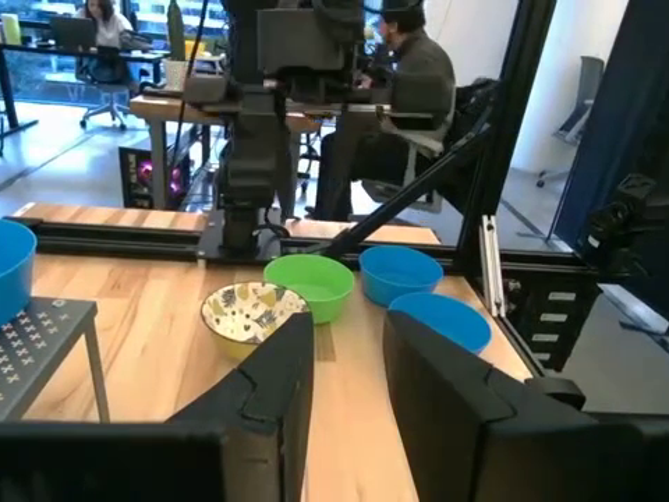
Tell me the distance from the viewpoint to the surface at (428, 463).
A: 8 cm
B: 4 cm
A
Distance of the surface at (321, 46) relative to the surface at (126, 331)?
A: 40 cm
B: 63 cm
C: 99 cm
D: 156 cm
A
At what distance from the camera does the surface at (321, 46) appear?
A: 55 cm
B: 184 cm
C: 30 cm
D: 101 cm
C
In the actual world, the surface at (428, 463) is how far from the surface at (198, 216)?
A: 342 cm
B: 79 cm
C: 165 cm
B
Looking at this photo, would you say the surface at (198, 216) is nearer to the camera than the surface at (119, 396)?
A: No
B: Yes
A
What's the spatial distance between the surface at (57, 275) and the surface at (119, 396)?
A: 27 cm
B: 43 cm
A
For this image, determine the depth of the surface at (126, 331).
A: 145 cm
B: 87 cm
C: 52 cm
C
